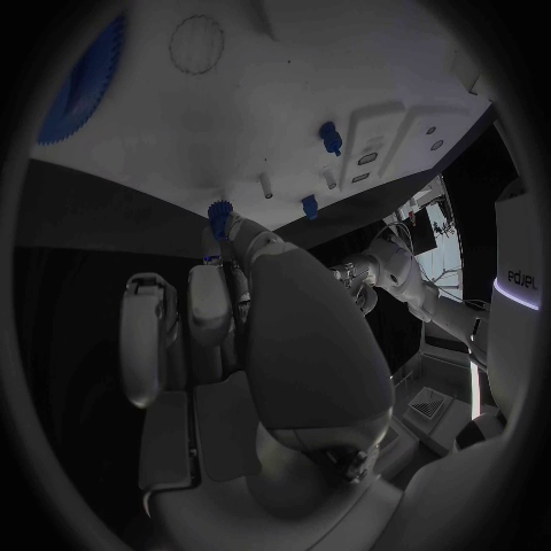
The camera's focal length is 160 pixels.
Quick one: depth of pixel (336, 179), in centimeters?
17.3 cm
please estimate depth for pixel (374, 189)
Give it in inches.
9.3 in
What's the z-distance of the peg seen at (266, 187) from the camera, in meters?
0.130 m
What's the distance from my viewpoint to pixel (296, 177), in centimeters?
15.1 cm
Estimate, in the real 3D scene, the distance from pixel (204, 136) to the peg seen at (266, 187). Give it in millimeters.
66 mm
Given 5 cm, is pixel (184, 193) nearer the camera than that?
no
